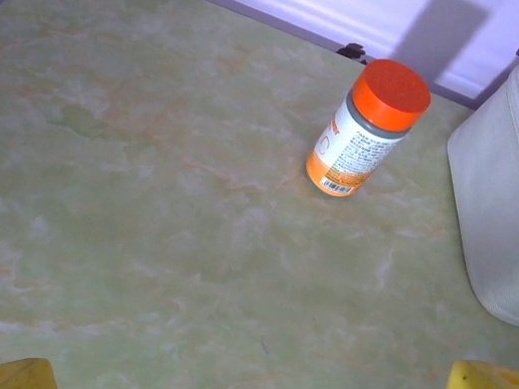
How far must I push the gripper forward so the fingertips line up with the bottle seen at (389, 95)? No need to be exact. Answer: 8 in
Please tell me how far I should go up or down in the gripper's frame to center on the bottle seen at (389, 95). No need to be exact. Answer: 1 in up
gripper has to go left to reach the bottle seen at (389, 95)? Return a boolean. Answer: false
